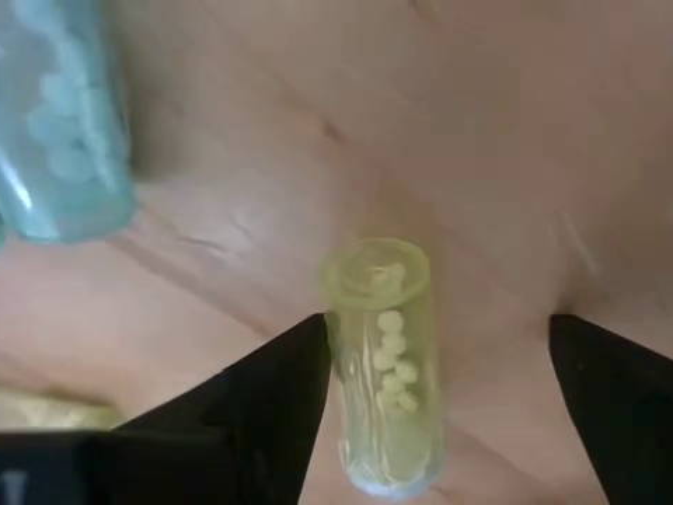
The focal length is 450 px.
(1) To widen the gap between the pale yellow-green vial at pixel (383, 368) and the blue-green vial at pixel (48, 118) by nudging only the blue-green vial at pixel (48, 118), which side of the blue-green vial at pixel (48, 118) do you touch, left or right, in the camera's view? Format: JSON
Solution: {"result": "right"}
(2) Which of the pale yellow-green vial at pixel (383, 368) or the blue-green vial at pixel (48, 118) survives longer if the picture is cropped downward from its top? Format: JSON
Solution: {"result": "the pale yellow-green vial"}
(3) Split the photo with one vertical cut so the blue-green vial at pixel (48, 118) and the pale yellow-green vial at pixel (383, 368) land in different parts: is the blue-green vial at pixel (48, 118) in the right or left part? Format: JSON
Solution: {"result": "left"}
